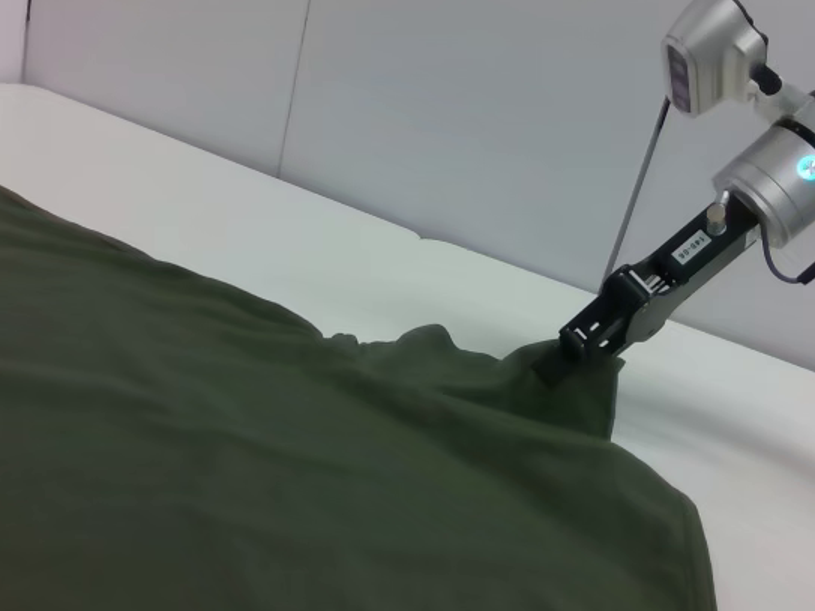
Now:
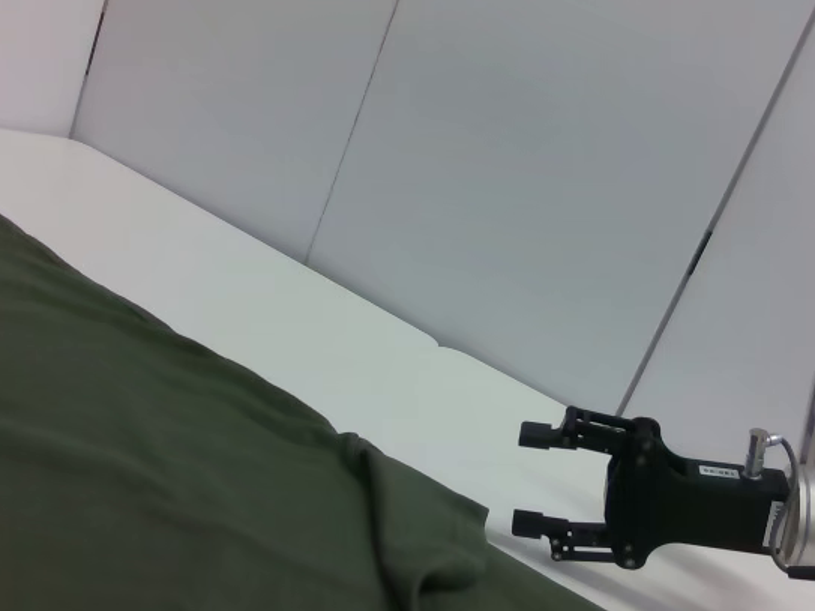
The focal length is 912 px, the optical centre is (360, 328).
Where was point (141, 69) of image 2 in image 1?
[82, 1]
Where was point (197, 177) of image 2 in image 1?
[156, 105]
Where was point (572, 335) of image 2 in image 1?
[550, 208]
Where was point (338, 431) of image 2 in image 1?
[323, 335]
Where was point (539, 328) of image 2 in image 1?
[517, 206]
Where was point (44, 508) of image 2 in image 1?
[42, 435]
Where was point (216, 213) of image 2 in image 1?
[182, 139]
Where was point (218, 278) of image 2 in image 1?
[190, 202]
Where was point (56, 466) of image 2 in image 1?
[49, 396]
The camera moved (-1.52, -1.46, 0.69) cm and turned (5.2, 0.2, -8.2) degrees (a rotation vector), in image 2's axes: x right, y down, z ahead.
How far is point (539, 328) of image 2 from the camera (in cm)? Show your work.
Same point in image 1: (517, 206)
Lens distortion: small
Corrected for the turn = (517, 206) rotated by (-5.2, -0.2, 8.2) degrees = (522, 312)
Shift in x = 522 - 539 = -17 px
Pixels from centre = 522 - 360 = 162 px
Depth = (focal length * move right - pixels from centre * move ahead) / shift = (912 * (-1.52) - 162 * 0.69) / (-17) = (-1386.24 - 111.78) / (-17) = -1498.02 / (-17) = 88.1 cm
